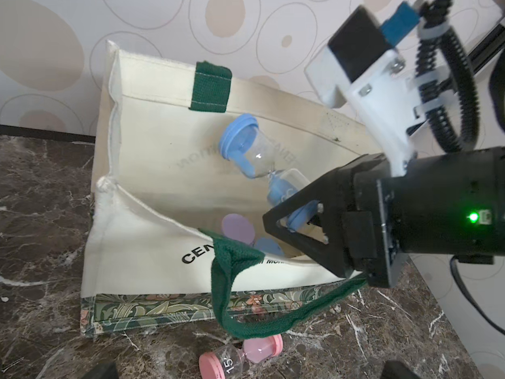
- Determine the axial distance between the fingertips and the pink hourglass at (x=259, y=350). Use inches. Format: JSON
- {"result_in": 6.7}
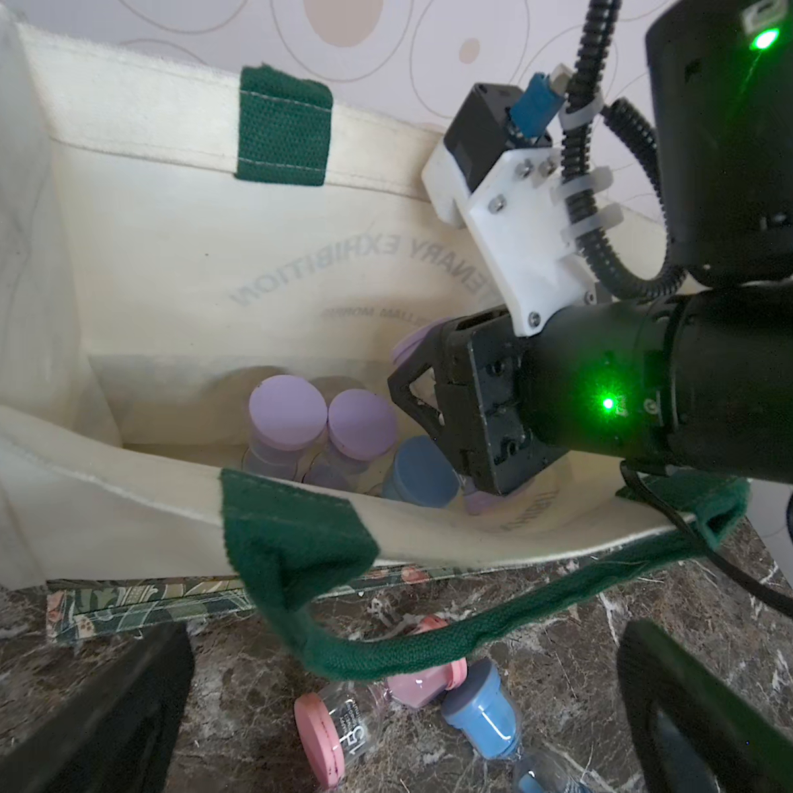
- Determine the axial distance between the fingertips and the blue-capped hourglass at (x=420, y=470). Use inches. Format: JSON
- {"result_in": 6.0}
